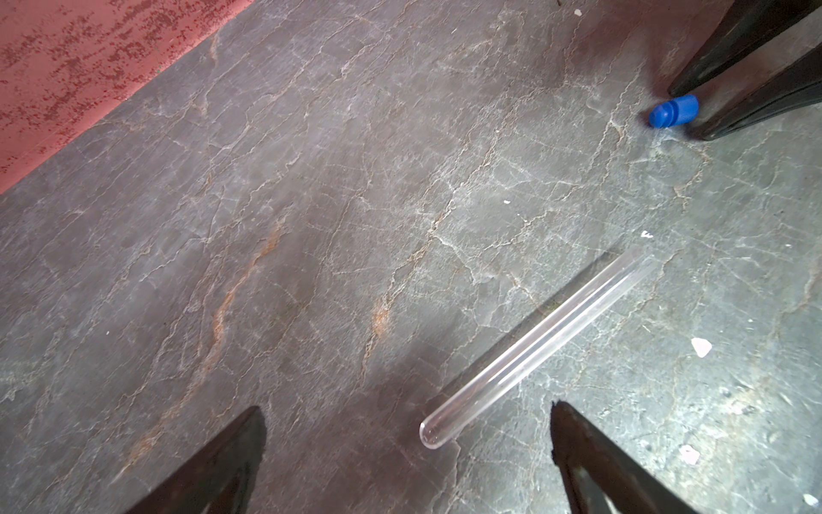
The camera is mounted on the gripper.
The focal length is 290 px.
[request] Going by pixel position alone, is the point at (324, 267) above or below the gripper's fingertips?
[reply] above
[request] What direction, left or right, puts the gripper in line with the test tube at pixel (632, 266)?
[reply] right
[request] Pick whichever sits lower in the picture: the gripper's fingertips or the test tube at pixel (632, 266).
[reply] the gripper's fingertips
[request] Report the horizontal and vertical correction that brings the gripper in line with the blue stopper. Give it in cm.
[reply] right 16.5 cm, then up 8.2 cm
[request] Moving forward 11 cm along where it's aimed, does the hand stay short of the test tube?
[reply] nope
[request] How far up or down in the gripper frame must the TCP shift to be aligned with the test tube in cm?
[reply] up 1.1 cm
